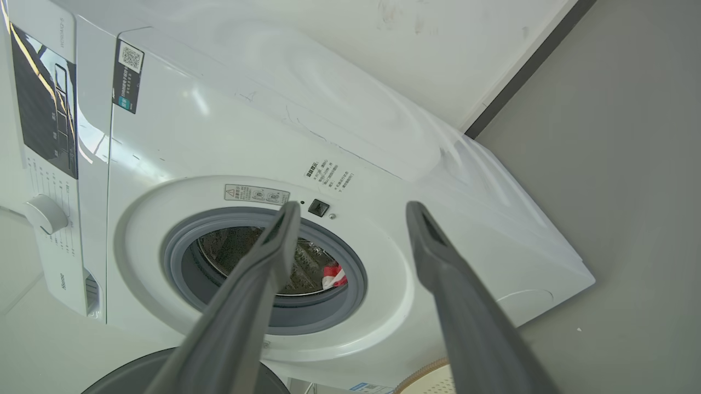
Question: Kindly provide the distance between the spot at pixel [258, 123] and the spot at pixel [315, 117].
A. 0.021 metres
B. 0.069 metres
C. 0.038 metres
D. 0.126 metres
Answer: B.

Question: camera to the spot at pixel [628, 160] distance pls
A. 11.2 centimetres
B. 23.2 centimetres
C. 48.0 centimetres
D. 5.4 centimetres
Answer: C.

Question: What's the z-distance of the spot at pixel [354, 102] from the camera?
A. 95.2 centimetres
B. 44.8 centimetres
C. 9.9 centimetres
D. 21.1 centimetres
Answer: B.

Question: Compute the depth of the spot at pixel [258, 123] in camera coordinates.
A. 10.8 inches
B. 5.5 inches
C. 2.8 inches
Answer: A.

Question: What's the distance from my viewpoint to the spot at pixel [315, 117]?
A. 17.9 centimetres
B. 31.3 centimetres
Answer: B.

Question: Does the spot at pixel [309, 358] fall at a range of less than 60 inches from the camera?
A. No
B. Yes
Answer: B.

